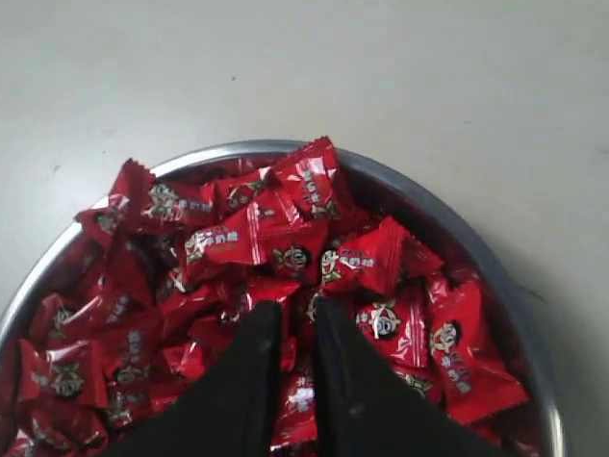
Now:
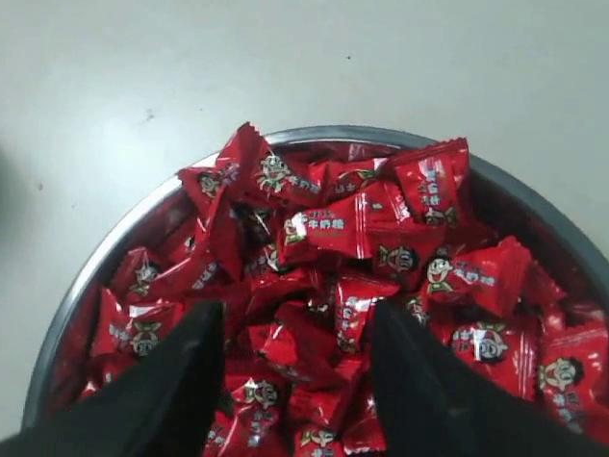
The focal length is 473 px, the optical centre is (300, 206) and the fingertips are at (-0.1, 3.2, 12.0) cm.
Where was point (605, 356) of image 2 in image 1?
[479, 314]
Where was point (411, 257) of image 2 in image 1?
[303, 254]
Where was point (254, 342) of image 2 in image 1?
[170, 363]
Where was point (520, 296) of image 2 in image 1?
[401, 271]
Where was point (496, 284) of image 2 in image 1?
[375, 264]
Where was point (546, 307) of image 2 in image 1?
[430, 276]
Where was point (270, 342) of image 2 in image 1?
[187, 360]
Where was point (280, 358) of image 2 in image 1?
[196, 373]
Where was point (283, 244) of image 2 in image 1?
[185, 265]
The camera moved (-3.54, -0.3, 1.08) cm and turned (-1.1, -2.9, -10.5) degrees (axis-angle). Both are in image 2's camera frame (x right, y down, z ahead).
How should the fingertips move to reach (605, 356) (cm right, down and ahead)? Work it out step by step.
Same point in image 1: (479, 314)
Lens distortion: small
Without the rotation = (479, 314) rotated by (1.1, 2.9, 10.5) degrees = (483, 340)
Parallax in x = 483 - 605 = -122 px
Pixels from centre = 483 - 300 = 183 px
Depth = (focal length * move right - pixels from centre * move ahead) / parallax = (473 * (-3.54) - 183 * 1.08) / (-122) = (-1674.42 - 197.64) / (-122) = -1872.06 / (-122) = 15.3 cm
Right of the camera = (x - centre x) * depth / focal length = (605 - 300) * 15.3 / 473 = 9.9 cm
Down from the camera = (y - centre y) * depth / focal length = (356 - 206) * 15.3 / 473 = 4.9 cm
Offset = (right, down, depth) - fingertips = (9.9, 4.9, 15.3) - (-0.1, 3.2, 12.0) = (10.0, 1.7, 3.3) cm
Is that point where the fingertips would close? no
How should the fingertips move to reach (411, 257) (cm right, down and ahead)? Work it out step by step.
Same point in image 1: (303, 254)
Lens distortion: small
Without the rotation = (303, 254) rotated by (1.1, 2.9, 10.5) degrees = (319, 247)
Parallax in x = 319 - 411 = -92 px
Pixels from centre = 319 - 300 = 19 px
Depth = (focal length * move right - pixels from centre * move ahead) / parallax = (473 * (-3.54) - 19 * 1.08) / (-92) = (-1674.42 - 20.52) / (-92) = -1694.94 / (-92) = 18.4 cm
Right of the camera = (x - centre x) * depth / focal length = (411 - 300) * 18.4 / 473 = 4.3 cm
Down from the camera = (y - centre y) * depth / focal length = (257 - 206) * 18.4 / 473 = 2.0 cm
Offset = (right, down, depth) - fingertips = (4.3, 2.0, 18.4) - (-0.1, 3.2, 12.0) = (4.4, -1.2, 6.4) cm
Is that point where the fingertips would close? no
